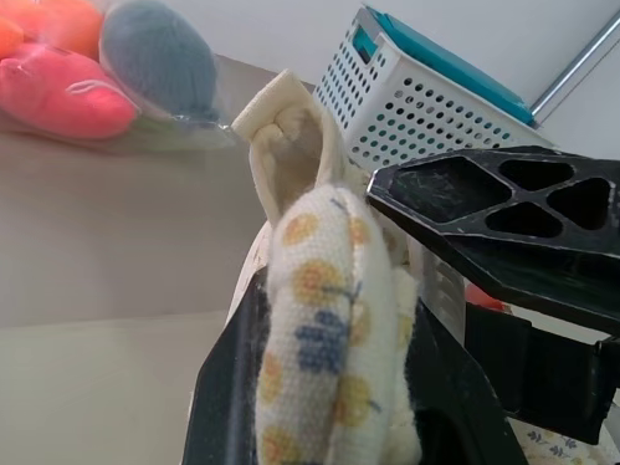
Is the distance from the camera to the shoe at (321, 347) smaller than the distance from the camera to pixel (454, 199)? Answer yes or no.
Yes
how far away is pixel (425, 326) from the camera in this shot
Round it.
About 3 in
How do pixel (116, 418) and pixel (597, 285) compare, which is closer to the camera?
Pixel (597, 285)
What's the distance to pixel (19, 142) from the camera position? Round it.
About 10 in
